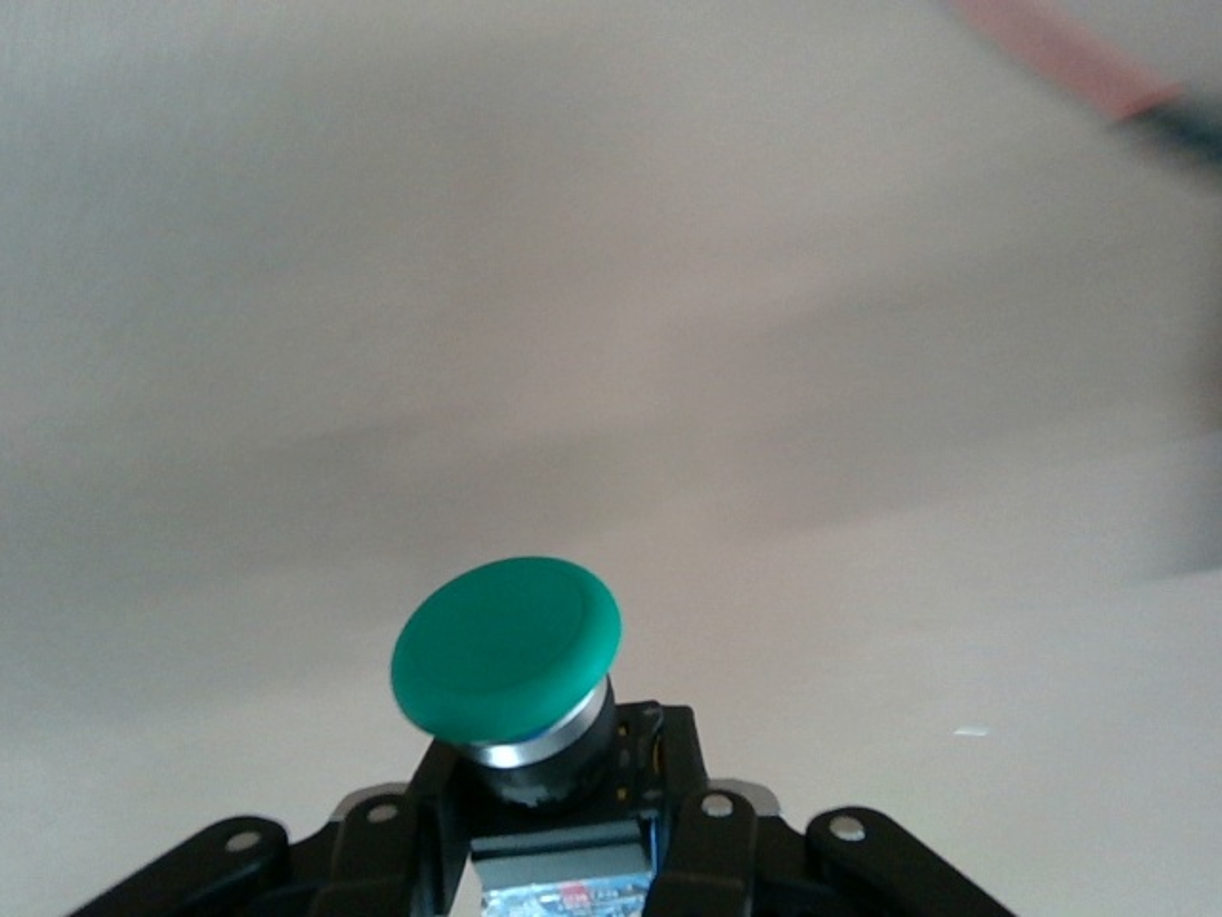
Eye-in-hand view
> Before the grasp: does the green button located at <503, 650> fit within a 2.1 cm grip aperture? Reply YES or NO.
NO
